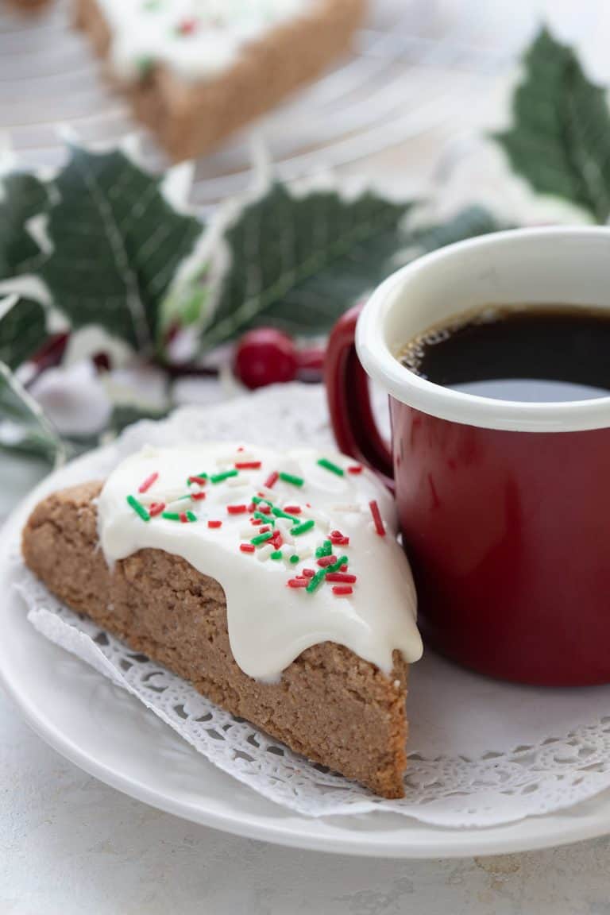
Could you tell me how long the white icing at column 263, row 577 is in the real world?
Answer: close to 7.8cm
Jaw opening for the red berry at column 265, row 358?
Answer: My estimate is 1.8cm.
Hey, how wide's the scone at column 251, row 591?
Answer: About 6.2cm, judging by the image.
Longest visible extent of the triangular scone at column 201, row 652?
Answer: 10.3cm.
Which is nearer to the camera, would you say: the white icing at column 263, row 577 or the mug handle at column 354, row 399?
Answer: the white icing
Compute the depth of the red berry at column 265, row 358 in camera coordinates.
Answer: About 58.3cm.
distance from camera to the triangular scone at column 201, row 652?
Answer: I'd estimate 42.5cm.
